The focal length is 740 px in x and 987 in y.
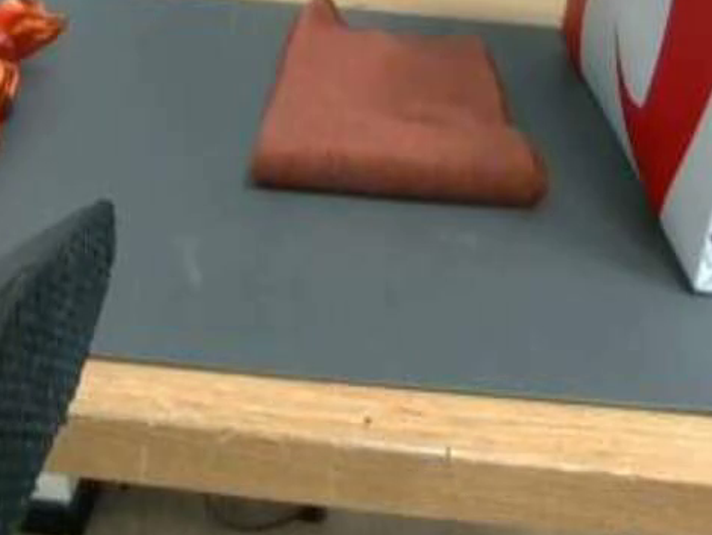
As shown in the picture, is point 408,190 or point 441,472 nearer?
point 441,472

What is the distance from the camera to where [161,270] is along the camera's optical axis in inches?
12.37

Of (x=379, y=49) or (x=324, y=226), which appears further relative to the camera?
(x=379, y=49)

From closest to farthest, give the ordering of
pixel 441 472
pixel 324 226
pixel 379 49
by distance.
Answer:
pixel 441 472 < pixel 324 226 < pixel 379 49

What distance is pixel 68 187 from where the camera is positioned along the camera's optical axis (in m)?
0.360

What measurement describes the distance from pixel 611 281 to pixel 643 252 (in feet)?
0.102

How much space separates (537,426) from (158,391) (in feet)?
0.440

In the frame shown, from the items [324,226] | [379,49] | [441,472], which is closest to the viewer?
[441,472]

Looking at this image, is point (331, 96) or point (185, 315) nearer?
point (185, 315)

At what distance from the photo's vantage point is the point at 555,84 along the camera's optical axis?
20.24 inches

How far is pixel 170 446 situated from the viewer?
10.06 inches

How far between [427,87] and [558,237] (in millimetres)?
127

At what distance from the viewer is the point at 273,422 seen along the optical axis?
255mm

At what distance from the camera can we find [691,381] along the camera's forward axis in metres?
0.288

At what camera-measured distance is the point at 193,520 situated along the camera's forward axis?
1.232 metres

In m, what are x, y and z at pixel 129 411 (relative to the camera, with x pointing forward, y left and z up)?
(0.254, 0.078, -0.037)

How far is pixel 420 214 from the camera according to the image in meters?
0.365

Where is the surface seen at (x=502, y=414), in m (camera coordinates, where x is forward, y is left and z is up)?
(0.267, -0.052, -0.039)

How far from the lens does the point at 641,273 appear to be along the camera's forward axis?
341mm

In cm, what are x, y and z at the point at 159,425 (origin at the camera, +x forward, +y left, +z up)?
(25.3, 6.7, -4.0)

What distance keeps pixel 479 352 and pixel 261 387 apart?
0.085 meters

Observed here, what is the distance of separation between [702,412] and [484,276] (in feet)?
0.316

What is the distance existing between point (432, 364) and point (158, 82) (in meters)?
0.268
